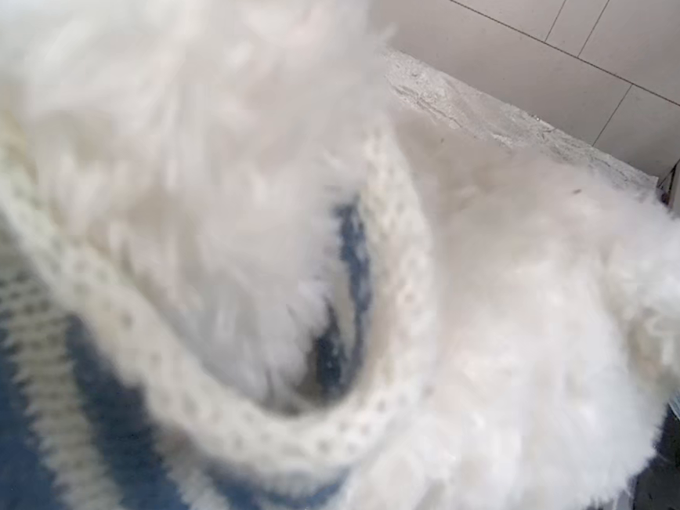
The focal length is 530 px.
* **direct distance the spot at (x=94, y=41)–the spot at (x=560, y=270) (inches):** 3
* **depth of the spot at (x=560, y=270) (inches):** 4
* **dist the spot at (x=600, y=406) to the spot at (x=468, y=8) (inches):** 23
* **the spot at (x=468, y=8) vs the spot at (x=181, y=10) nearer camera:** spot at (x=181, y=10)
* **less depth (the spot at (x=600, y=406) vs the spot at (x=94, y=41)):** spot at (x=94, y=41)
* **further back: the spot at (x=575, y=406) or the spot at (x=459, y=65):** spot at (x=459, y=65)
